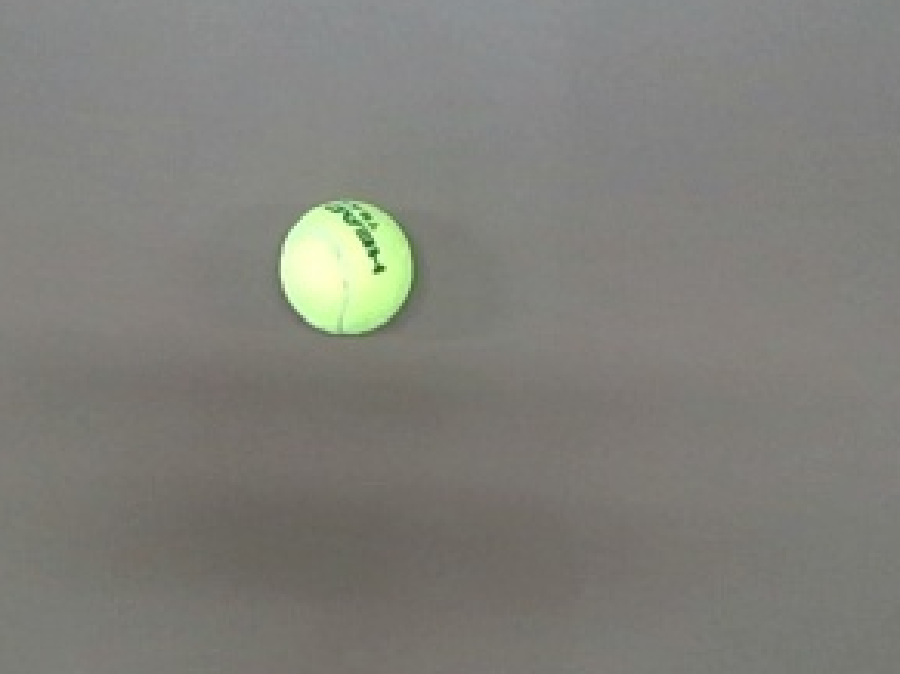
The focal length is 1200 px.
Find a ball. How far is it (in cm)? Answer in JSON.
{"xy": [347, 255], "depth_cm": 57.6}
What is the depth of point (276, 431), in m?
0.65
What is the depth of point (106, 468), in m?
0.65
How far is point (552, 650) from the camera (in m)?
0.67
